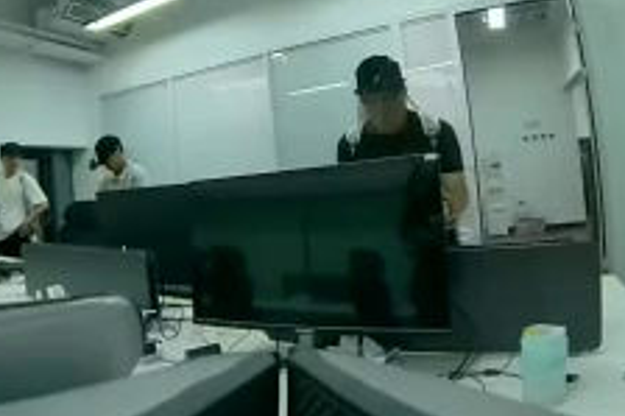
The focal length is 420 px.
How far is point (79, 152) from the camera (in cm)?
486.1
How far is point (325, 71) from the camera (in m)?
3.465
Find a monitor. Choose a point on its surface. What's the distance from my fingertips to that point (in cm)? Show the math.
Where the fingertips would meet: pixel (269, 347), depth ≈ 10.7 cm
Monitor: pixel (330, 247), depth ≈ 86.9 cm
Forward = object depth - fingertip depth = 86.9 - 10.7 = 76.2 cm
Right of the fingertips ≈ 8.0 cm
Down from the fingertips ≈ 15.2 cm
Total distance = √(forward² + right² + down²) = √(76.2² + 8.0² + 15.2²) = 78.1 cm
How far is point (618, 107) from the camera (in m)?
2.477
